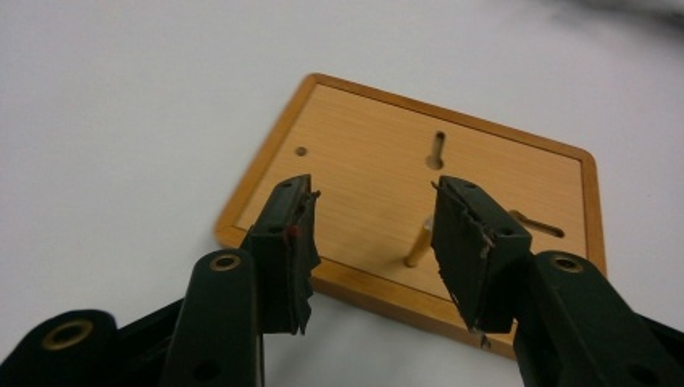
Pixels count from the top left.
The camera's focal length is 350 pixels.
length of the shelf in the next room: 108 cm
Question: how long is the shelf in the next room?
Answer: 108 cm

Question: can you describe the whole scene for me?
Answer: a wooden board with a raised rim lies on a plain whitish surface, with a small peg standing on it and a couple of keyhole-shaped slots cut into it. two dark gripper fingers with worn pads come in from the bottom of the view. there's a blurry dark shape in the top right corner.

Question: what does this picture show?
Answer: it shows the open jaws of a gripper above a framed wooden board on a pale surface.

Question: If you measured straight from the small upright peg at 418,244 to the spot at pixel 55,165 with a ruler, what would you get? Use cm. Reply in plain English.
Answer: From the small upright peg at 418,244 to the spot at pixel 55,165 it is 19.4 centimeters.

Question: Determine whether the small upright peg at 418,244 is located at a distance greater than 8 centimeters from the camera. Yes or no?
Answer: Yes

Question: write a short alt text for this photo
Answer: a dark two-fingered gripper reaching over a wooden board with a peg on it.

